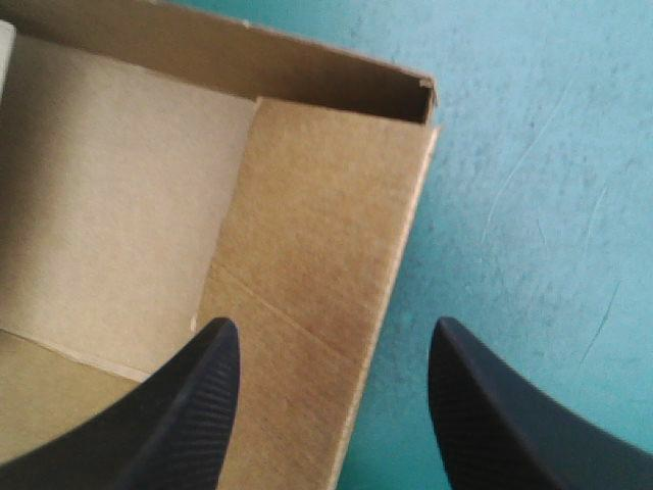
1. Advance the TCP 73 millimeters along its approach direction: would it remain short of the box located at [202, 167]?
yep
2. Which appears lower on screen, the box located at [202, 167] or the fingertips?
the fingertips
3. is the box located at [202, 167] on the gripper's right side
nope
